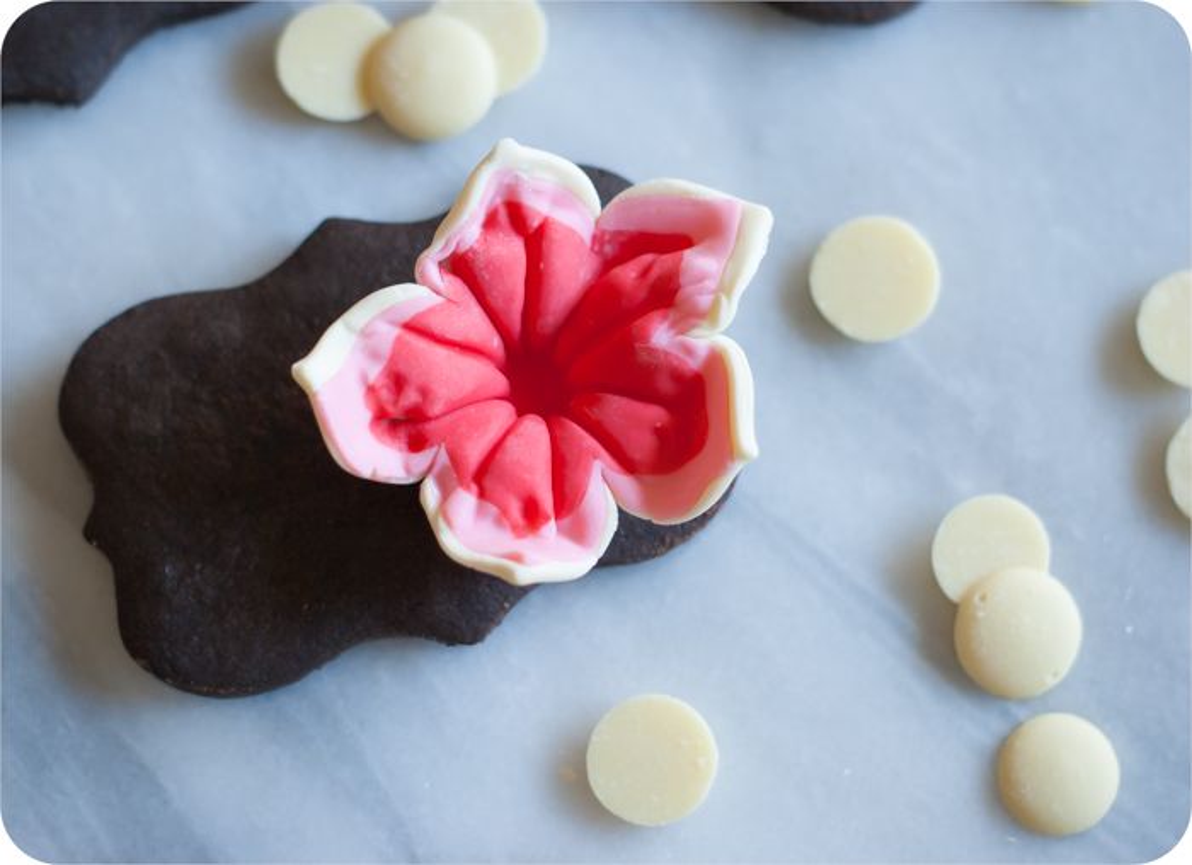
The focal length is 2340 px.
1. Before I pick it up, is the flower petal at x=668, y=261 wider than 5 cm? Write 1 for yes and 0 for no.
0
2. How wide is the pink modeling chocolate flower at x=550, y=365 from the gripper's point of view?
Roughly 7.2 cm
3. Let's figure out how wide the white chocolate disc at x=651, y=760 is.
Roughly 2.2 cm
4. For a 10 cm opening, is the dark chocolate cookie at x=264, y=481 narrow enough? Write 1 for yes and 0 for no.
1
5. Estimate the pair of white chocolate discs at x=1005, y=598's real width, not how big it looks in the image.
Roughly 1.8 cm
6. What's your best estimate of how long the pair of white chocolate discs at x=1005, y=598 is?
Roughly 3.5 cm
